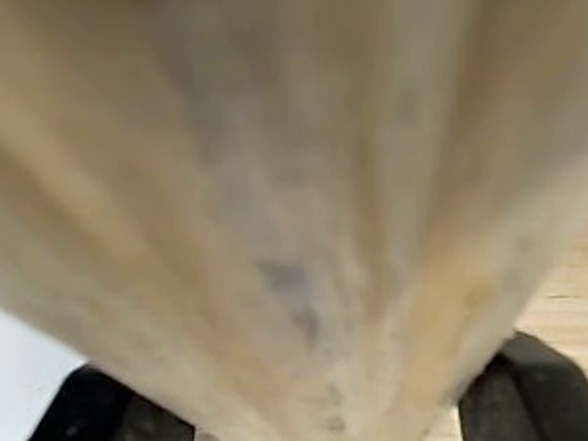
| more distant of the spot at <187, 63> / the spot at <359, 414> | the spot at <359, 414> |
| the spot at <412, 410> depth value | 7.9 centimetres |
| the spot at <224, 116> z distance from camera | 4.6 centimetres |
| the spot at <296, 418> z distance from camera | 7.5 centimetres |
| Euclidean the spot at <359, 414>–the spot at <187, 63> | 4.9 centimetres |
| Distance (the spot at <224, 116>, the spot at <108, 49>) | 0.9 centimetres |
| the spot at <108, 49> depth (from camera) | 4.5 centimetres |
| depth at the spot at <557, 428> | 6.1 centimetres |
